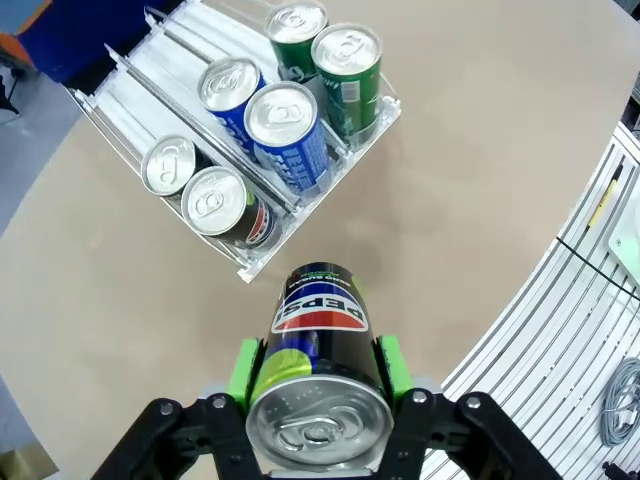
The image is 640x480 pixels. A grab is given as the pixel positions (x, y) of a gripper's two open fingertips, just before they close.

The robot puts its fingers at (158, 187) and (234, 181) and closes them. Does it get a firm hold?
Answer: No

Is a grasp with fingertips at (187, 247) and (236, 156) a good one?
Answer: Yes

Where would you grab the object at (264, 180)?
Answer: [[234, 147], [273, 66]]

